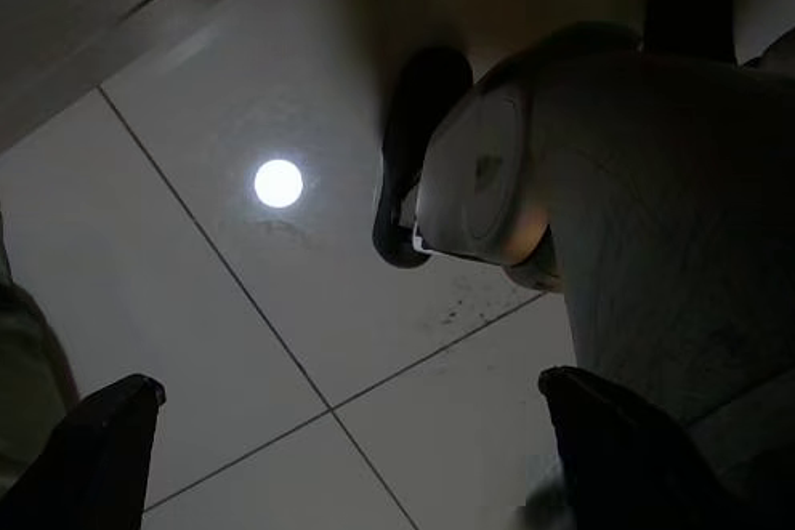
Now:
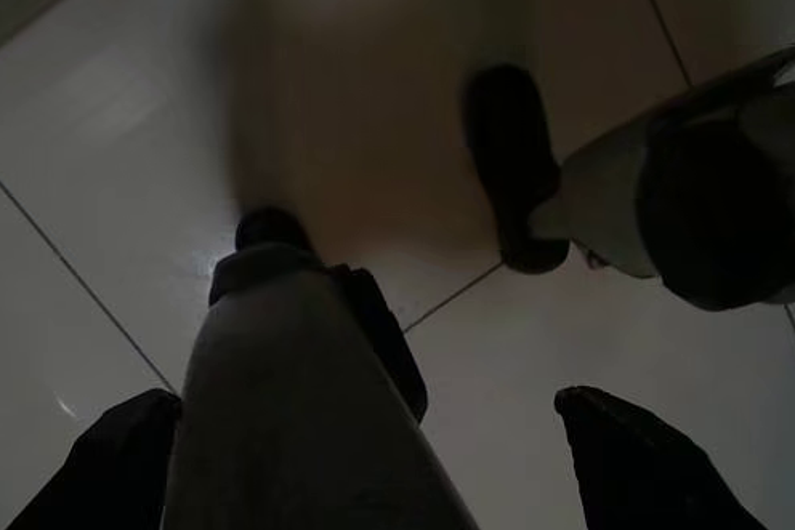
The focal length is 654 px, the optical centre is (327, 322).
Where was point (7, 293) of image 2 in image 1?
[146, 255]
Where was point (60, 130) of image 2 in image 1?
[211, 97]
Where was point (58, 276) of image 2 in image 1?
[197, 241]
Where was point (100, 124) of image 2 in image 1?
[252, 93]
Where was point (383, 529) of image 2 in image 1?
on the gripper
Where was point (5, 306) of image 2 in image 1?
[144, 267]
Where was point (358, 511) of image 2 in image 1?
on the gripper
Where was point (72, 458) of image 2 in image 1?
on the gripper
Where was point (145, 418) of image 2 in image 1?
on the gripper
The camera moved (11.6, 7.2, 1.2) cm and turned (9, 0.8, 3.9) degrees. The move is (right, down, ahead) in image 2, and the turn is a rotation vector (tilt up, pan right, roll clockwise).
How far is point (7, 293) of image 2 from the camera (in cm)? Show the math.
Match in image 1: (146, 255)
Lens distortion: small
Without the rotation = (146, 255) rotated by (-9, -0.8, -3.9) degrees = (136, 371)
Parallax in x = 136 - 7 = 129 px
Pixels from centre = 136 - 327 = -191 px
Depth = (focal length · move right - pixels from centre · move ahead) / parallax = (654 · 11.6 - (-191) · 1.2) / 129 = (7586.4 - (-229.2)) / 129 = 7815.6 / 129 = 60.6 cm
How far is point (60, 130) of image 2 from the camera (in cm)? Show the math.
Match in image 1: (211, 97)
Lens distortion: small
Without the rotation = (211, 97) rotated by (-9, -0.8, -3.9) degrees = (195, 215)
Parallax in x = 195 - 60 = 135 px
Pixels from centre = 195 - 327 = -132 px
Depth = (focal length · move right - pixels from centre · move ahead) / parallax = (654 · 11.6 - (-132) · 1.2) / 135 = (7586.4 - (-158.4)) / 135 = 7744.8 / 135 = 57.4 cm
